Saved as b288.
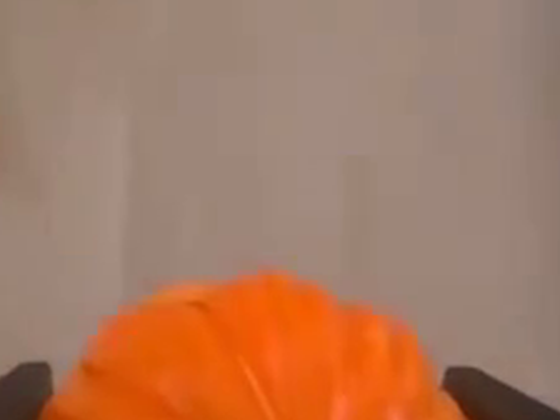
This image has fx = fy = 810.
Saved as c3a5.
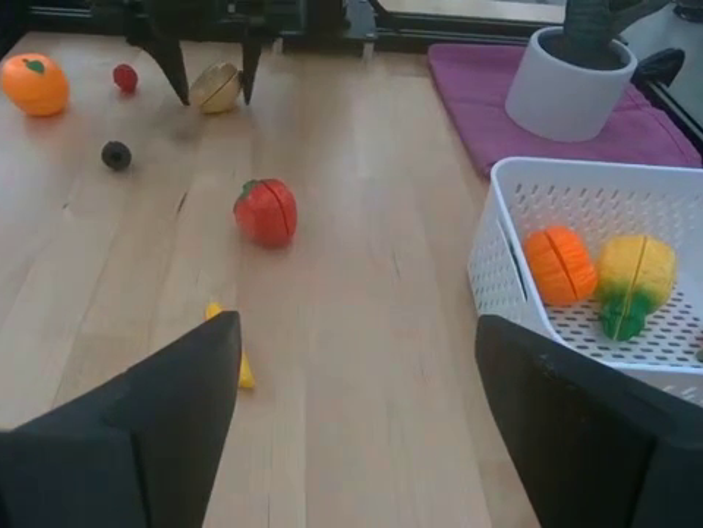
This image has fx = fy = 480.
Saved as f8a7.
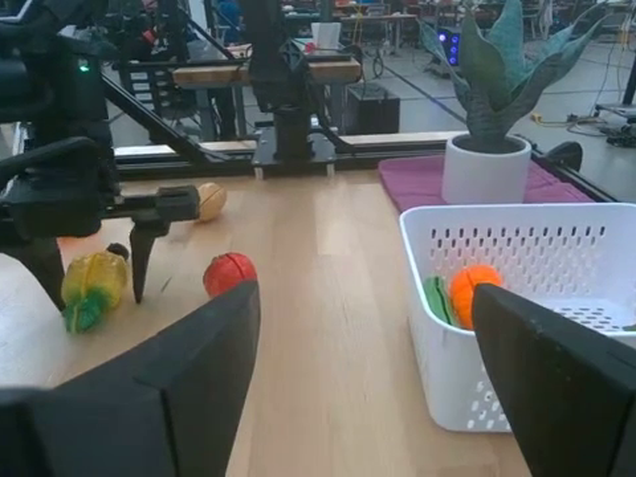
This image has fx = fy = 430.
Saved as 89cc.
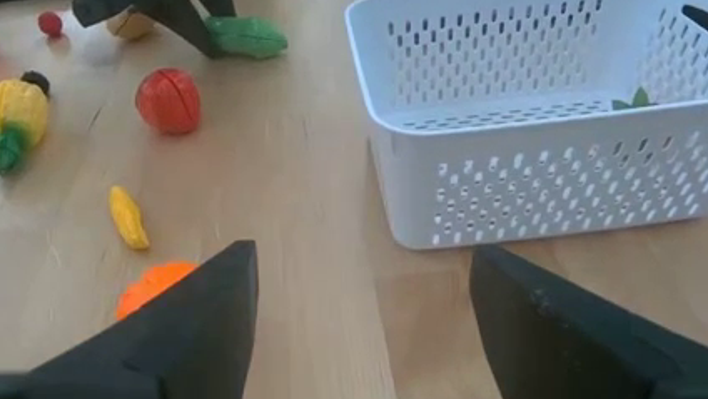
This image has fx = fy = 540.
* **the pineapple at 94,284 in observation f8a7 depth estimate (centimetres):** 36.0
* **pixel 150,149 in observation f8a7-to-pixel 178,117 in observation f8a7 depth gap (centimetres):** 135.0
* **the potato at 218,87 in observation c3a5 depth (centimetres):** 43.7
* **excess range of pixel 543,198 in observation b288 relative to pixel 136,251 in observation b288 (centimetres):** 2.5
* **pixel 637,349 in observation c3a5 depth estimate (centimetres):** 32.9
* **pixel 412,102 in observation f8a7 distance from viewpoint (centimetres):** 395.5
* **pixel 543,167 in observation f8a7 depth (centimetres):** 60.2
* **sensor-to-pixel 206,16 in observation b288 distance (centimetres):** 18.5
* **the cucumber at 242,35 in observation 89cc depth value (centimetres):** 45.9
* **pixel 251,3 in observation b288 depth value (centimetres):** 18.8
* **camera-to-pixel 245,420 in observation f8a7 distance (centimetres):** 27.6
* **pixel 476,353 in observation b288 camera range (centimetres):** 17.7
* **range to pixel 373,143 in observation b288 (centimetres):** 18.6
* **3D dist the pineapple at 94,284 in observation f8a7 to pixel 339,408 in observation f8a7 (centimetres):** 22.6
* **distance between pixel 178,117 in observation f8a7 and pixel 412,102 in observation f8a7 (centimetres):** 252.3
